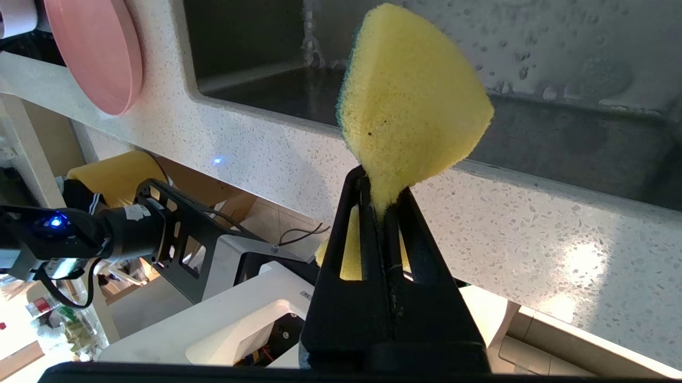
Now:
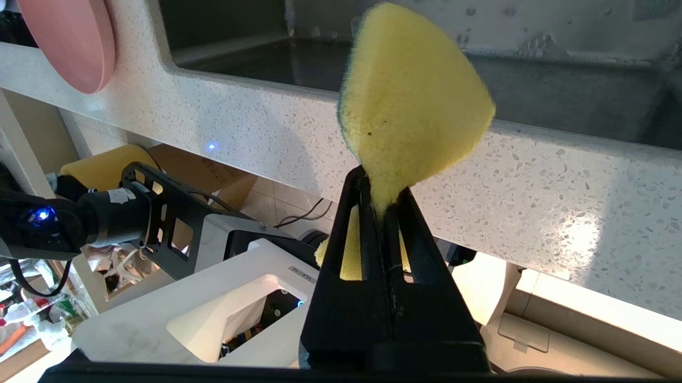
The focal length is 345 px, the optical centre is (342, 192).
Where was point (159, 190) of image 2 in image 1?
[173, 208]
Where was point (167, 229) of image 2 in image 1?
[179, 245]
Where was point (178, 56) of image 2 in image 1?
[203, 84]
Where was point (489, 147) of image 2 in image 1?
[507, 198]
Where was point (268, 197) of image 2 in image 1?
[272, 208]
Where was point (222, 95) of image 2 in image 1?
[246, 126]
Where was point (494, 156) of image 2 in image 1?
[511, 206]
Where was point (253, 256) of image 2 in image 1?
[266, 280]
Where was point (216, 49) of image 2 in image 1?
[238, 77]
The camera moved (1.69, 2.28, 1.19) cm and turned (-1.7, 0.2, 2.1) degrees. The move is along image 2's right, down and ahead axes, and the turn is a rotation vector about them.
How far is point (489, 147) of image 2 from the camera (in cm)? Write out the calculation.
Match in image 1: (507, 198)
Lens distortion: small
Corrected for the turn = (507, 198) rotated by (1.7, -0.2, -2.1) degrees = (505, 182)
Parallax in y = 182 - 147 = 35 px
Pixels from centre = 182 - 192 = -10 px
Depth = (focal length * move down - pixels from centre * move ahead) / parallax = (345 * 2.28 - (-10) * 1.19) / 35 = (786.6 - (-11.9)) / 35 = 798.5 / 35 = 22.8 cm
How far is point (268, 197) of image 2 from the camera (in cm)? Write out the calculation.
Match in image 1: (272, 208)
Lens distortion: small
Corrected for the turn = (272, 208) rotated by (1.7, -0.2, -2.1) degrees = (271, 200)
Parallax in x = 271 - 268 = 3 px, too small to triangulate
Depth ~ 181.3 cm
